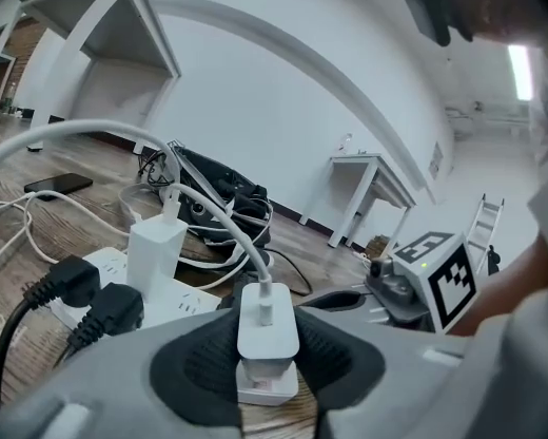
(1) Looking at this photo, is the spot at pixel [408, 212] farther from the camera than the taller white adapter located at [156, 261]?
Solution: Yes
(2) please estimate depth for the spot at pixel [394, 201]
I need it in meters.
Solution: 1.308 meters
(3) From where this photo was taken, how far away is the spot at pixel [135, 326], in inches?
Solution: 2.8 inches
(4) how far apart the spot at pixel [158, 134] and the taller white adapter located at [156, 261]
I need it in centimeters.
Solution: 146.5 centimeters
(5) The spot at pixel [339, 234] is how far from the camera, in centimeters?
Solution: 113.6 centimeters
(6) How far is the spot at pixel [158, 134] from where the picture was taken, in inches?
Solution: 41.1 inches
